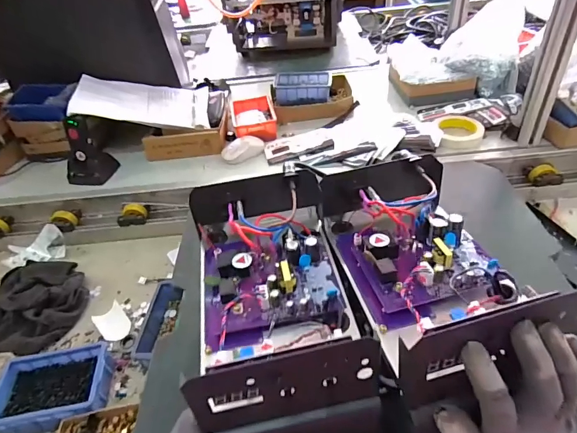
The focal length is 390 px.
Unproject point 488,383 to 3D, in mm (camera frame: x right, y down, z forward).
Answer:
(139, 116, 273)

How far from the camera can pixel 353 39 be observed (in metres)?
1.381

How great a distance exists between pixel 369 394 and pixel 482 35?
0.914 meters

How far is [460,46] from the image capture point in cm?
92.6

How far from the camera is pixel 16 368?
0.582m

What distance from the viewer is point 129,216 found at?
0.784 m

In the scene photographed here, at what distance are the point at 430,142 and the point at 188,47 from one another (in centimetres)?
123.7

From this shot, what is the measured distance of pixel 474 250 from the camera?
40.2 cm

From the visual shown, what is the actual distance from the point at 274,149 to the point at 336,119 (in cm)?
18.8

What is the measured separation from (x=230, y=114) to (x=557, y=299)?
2.628 ft

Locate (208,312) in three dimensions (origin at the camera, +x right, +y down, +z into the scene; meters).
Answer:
(-0.081, 0.097, 0.401)

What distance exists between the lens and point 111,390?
1.924 feet

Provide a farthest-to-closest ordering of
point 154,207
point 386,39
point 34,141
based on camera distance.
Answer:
point 386,39 → point 34,141 → point 154,207

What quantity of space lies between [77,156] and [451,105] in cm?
84.1

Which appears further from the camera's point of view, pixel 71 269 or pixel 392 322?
pixel 71 269

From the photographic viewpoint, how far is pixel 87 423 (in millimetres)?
511

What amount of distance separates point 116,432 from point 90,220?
1.474ft

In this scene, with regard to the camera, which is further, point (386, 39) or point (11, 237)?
point (386, 39)

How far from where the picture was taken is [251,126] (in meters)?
0.881

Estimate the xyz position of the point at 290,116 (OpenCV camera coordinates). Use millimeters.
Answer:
(7, -252, 977)

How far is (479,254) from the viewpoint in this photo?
398mm

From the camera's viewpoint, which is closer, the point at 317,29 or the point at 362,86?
the point at 362,86

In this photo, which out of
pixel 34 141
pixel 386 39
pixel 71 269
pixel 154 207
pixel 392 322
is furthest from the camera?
pixel 386 39
